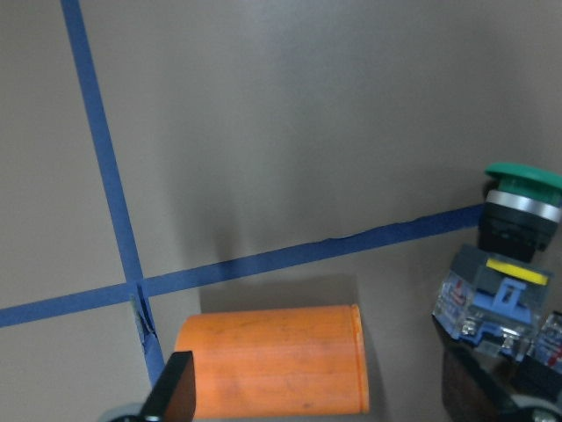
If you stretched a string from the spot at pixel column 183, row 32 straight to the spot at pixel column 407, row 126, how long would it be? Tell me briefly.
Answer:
approx 12.2 cm
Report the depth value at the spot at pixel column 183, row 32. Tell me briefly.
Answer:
20.7 cm, roughly.
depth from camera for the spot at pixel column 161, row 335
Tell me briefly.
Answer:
Maybe 21.7 cm.
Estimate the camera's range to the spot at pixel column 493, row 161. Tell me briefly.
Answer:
It's roughly 19.5 cm from the lens.
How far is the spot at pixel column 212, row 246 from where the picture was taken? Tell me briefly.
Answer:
21.1 cm from the camera.
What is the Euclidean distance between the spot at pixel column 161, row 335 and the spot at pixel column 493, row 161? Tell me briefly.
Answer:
My estimate is 19.0 cm.
